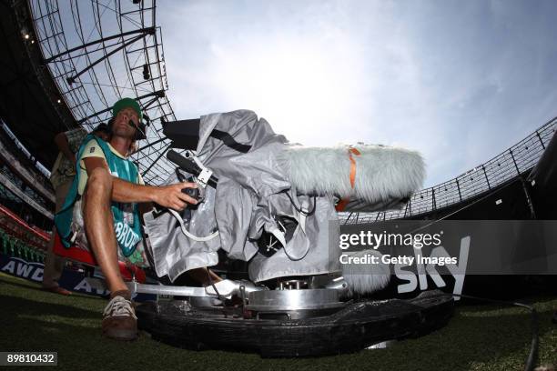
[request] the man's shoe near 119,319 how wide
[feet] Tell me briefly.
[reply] 0.4 ft
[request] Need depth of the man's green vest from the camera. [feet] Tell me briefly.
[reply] Depth: 5.7 ft.
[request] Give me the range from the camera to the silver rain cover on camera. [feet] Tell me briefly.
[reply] Roughly 4.7 ft.
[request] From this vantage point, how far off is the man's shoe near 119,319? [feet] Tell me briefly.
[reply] Estimated at 4.2 ft.
